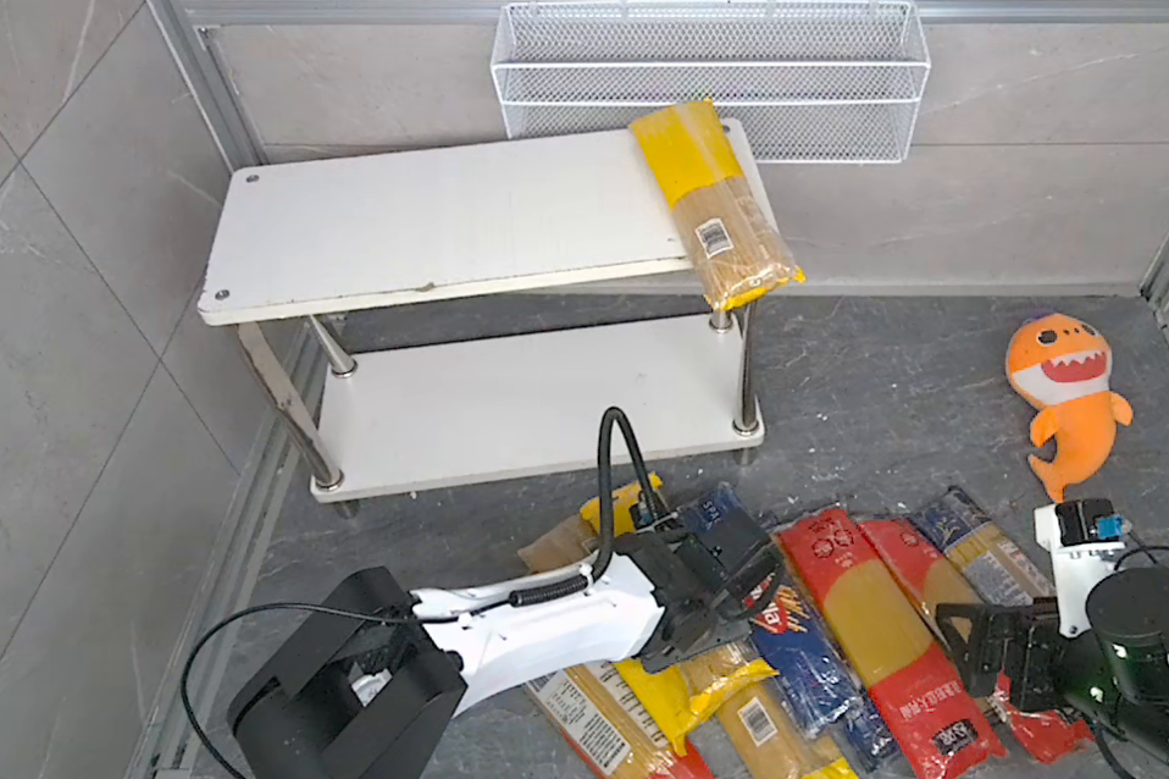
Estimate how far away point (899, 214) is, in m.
1.183
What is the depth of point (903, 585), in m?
0.901
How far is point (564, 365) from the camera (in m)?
1.084
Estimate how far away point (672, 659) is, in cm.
79.0
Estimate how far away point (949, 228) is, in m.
1.202
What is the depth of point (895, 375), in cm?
114.4
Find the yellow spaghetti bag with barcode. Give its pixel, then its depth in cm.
(736, 254), 73.0 cm
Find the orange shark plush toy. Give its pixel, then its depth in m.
(1059, 364), 1.046 m
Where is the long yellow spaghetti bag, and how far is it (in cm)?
(798, 772), 80.8 cm
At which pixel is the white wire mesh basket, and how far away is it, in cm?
(848, 98), 89.9 cm
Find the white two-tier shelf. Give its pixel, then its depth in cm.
(471, 319), 121.0 cm
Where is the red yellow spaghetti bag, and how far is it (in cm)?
(935, 716), 80.7 cm
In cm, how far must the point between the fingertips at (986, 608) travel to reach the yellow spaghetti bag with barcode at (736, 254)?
34.9
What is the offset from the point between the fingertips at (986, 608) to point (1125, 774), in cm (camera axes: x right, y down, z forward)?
5.9, 8.4, -10.8
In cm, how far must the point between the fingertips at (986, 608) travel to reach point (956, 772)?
17.9
